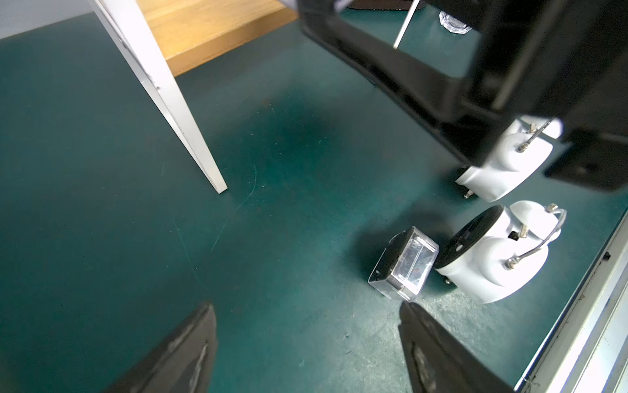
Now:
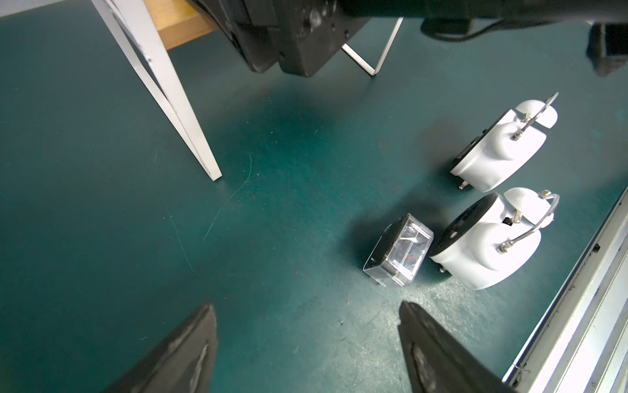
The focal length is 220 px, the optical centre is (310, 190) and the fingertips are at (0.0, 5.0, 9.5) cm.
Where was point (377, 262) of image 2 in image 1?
[382, 275]
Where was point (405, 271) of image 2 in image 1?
[410, 286]
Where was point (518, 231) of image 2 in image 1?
[525, 247]
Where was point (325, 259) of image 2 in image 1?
[330, 271]
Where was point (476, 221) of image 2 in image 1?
[481, 235]
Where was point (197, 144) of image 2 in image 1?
[203, 161]
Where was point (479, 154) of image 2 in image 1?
[485, 165]
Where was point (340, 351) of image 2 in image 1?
[346, 364]
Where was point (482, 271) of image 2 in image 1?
[488, 285]
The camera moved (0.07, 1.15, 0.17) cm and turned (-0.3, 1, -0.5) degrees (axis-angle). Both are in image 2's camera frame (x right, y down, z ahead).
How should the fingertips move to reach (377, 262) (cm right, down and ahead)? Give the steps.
In image 1: (382, 275)
Lens distortion: small
With the camera's turn undone = (382, 275) rotated by (0.3, -1, 0.5) degrees = (377, 274)
Disparity in y = 274 - 262 = 12 px
Pixels from centre = 274 - 190 = 84 px
Depth = (focal length * move down - pixels from centre * move ahead) / disparity = (220 * 1.15 - 84 * 0.17) / 12 = (253 - 14.28) / 12 = 238.72 / 12 = 19.9 cm
Right of the camera ≈ 6.0 cm
Down from the camera ≈ 6.1 cm
From the fingertips = (right, down, depth) - fingertips = (6.0, 6.1, 19.9) - (0.0, 5.0, 9.5) = (6.0, 1.1, 10.4) cm
Between the fingers? no
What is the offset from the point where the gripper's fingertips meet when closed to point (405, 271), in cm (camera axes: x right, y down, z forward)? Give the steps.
In image 1: (410, 286)
Lens distortion: small, but non-square pixels can throw off triangulation
Estimated depth ≈ 19.2 cm
Right of the camera ≈ 8.3 cm
Down from the camera ≈ 6.7 cm
From the fingertips = (right, down, depth) - fingertips = (8.3, 6.7, 19.2) - (0.0, 5.0, 9.5) = (8.3, 1.7, 9.7) cm
Between the fingers? no
